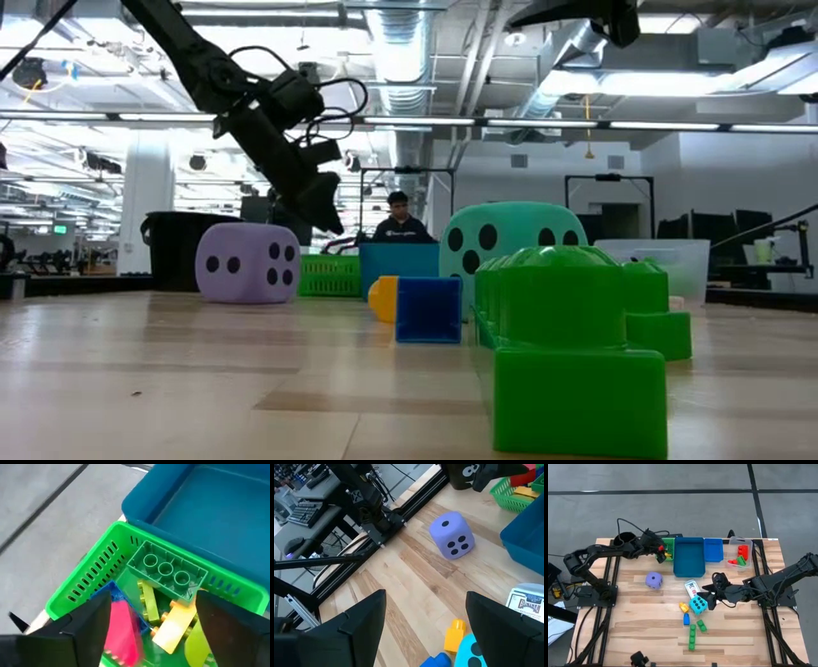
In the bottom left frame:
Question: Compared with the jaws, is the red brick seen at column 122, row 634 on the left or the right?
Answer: Left

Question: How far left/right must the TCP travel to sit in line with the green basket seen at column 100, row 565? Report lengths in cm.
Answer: Left: 5.3 cm

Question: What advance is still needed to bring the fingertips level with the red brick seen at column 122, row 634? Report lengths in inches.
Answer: 0.7 in

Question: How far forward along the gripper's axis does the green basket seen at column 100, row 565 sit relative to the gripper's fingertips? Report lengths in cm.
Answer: 8.7 cm

